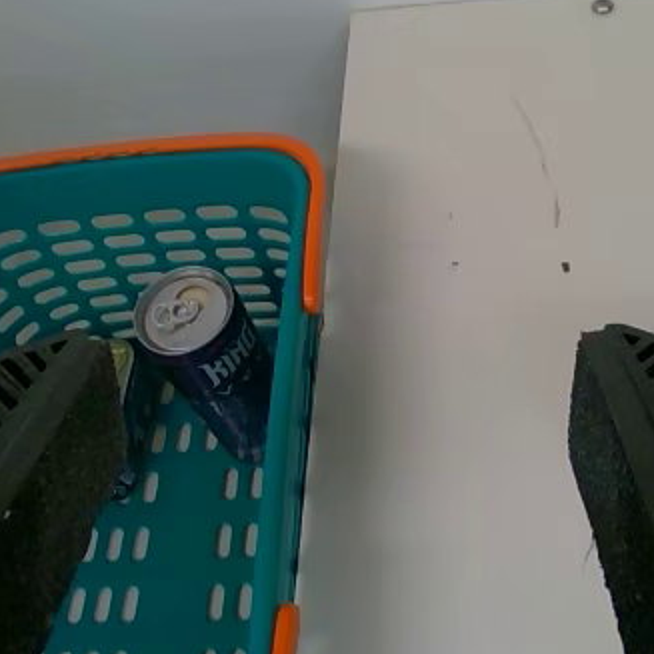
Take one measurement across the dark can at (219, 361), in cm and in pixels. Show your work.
True span ≈ 5.0 cm
Opposite edges: (183, 391), (256, 332)
Span in pixels = √((256 - 183)² + (391 - 332)²) = 94 px
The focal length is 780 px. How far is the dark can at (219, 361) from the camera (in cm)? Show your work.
Depth = focal length · true span / span in pixels = 780 · 5.0 / 94 = 41.5 cm
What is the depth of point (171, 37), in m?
0.569
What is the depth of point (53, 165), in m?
0.452
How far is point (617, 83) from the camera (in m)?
0.473
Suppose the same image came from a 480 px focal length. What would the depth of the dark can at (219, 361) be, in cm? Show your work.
Depth = focal length · true span / span in pixels = 480 · 5.0 / 94 = 25.5 cm
